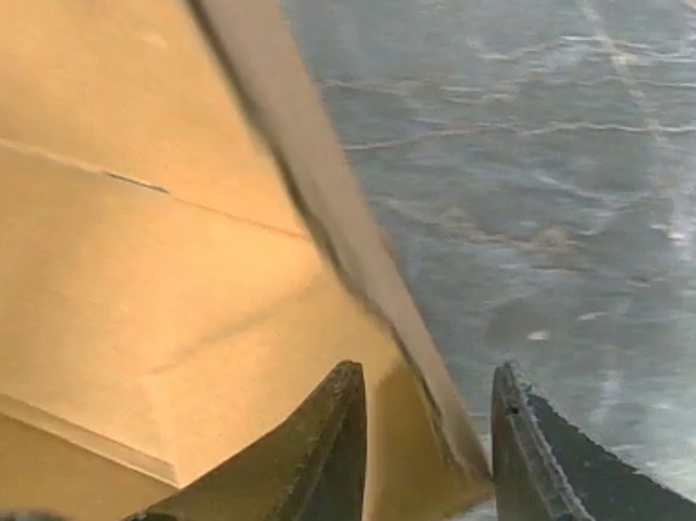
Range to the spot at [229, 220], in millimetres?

197

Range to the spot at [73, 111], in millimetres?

189

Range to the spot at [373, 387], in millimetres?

180

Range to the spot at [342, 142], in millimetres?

199

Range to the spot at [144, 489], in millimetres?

190

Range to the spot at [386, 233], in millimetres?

191

